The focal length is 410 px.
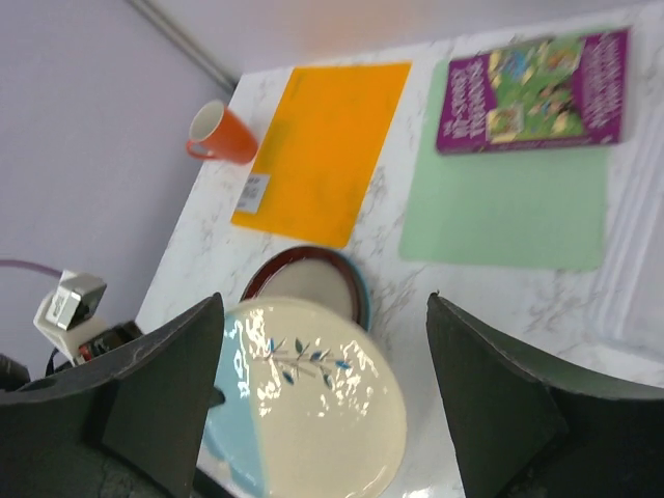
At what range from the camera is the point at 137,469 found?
83mm

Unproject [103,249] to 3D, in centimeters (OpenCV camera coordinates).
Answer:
(-42.9, -0.1, 76.2)

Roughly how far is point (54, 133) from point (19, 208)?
13.6 centimetres

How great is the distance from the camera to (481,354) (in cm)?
9.5

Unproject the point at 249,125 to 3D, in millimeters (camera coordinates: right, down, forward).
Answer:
(-158, -245, 794)

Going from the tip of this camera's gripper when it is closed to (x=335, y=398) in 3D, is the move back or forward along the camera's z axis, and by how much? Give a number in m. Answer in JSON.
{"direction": "forward", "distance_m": 0.195}

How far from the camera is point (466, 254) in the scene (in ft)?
1.540

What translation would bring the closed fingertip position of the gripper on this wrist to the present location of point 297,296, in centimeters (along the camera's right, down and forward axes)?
(-4.5, 4.5, 42.8)

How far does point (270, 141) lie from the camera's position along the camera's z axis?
722 millimetres

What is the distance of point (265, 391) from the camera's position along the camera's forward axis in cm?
36.7

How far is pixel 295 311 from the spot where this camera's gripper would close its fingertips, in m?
0.197

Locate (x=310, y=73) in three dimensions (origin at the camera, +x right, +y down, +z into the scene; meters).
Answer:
(-0.035, -0.321, 0.734)

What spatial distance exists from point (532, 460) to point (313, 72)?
75.4 centimetres

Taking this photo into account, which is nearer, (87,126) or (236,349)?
(236,349)

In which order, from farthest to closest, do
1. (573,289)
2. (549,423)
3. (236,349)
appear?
1. (573,289)
2. (236,349)
3. (549,423)

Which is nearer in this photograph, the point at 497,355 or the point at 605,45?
the point at 497,355

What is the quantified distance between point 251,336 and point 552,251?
1.040ft

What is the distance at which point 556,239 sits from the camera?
0.422m

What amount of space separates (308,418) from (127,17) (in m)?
0.771

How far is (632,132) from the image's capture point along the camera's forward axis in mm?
419

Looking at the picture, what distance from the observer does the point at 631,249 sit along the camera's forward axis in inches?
15.10

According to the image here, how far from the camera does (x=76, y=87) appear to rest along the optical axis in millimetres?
686

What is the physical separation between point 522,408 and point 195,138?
2.337 feet

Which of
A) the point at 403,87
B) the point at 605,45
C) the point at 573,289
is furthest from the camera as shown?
the point at 403,87

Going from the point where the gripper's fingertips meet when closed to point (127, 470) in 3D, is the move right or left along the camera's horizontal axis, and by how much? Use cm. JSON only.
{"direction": "left", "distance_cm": 3.8}

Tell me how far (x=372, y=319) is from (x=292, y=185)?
0.272 m

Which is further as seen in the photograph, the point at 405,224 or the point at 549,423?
the point at 405,224
